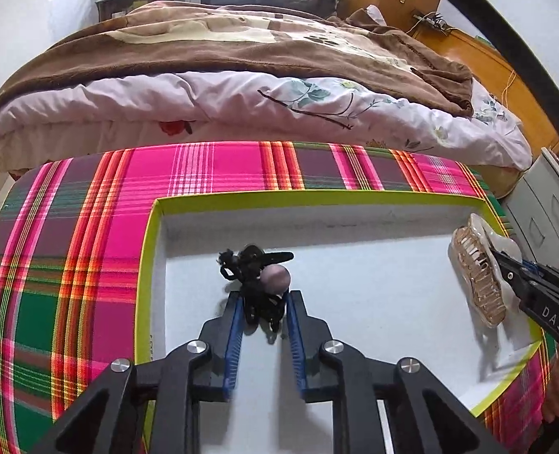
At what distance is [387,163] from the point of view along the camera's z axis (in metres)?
0.237

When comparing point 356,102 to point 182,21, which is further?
point 182,21

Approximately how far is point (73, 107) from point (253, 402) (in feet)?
1.758

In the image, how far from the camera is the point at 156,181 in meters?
0.174

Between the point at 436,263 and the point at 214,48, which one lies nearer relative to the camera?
the point at 436,263

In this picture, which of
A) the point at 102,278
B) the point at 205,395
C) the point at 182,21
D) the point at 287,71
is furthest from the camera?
the point at 182,21

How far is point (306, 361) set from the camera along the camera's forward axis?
74mm

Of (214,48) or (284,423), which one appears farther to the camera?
(214,48)

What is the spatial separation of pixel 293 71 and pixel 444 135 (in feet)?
1.373

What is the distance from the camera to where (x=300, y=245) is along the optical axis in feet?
0.523

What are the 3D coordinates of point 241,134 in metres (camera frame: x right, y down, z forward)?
(-0.069, -0.174, 0.450)

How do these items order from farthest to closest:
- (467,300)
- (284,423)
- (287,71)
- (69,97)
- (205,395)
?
(287,71) → (69,97) → (467,300) → (284,423) → (205,395)

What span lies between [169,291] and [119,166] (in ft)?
0.401

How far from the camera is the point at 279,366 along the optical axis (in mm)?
115

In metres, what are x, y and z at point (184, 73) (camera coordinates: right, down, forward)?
(-0.181, -0.303, 0.405)

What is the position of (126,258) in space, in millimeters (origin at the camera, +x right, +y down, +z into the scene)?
(-94, 19, 135)

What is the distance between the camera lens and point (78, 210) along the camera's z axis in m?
0.146

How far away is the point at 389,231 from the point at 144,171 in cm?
19.6

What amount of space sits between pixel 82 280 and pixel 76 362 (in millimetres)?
52

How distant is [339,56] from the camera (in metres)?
0.659

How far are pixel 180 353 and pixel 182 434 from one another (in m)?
0.033

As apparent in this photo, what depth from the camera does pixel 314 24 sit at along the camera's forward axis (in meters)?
1.123

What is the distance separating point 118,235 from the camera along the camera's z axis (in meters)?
0.143
